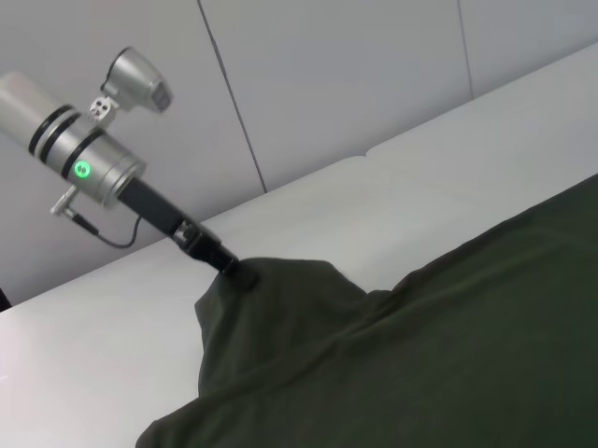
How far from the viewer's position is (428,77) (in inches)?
34.96

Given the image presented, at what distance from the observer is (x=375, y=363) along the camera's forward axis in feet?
1.474

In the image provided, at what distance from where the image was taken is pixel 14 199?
73.9 cm

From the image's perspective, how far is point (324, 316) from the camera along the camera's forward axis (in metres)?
0.523

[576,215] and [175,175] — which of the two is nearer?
[576,215]

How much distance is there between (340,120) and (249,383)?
50.0 cm

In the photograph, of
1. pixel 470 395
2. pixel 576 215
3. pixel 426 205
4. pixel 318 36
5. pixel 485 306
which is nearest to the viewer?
pixel 470 395

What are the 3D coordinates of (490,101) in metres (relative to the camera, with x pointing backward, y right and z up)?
(-0.900, 0.293, 0.196)

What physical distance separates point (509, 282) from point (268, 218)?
0.356 metres

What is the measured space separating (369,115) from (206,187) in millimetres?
275

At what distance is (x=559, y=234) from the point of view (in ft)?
1.748

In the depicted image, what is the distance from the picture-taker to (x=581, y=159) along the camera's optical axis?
2.127 ft

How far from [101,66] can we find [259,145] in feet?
0.770

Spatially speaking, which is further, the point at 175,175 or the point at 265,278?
the point at 175,175

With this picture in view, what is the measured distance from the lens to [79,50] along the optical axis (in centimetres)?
69.4

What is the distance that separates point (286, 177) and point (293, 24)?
0.220 m

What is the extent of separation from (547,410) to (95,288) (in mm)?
556

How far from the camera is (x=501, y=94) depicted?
910 millimetres

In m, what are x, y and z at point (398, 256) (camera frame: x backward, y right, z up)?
(-0.583, 0.097, -0.032)

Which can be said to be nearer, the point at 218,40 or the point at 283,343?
the point at 283,343

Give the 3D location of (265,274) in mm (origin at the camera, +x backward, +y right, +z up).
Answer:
(-603, -41, -53)

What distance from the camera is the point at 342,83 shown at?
839 millimetres

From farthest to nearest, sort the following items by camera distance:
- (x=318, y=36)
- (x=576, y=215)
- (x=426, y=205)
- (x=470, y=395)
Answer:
1. (x=318, y=36)
2. (x=426, y=205)
3. (x=576, y=215)
4. (x=470, y=395)
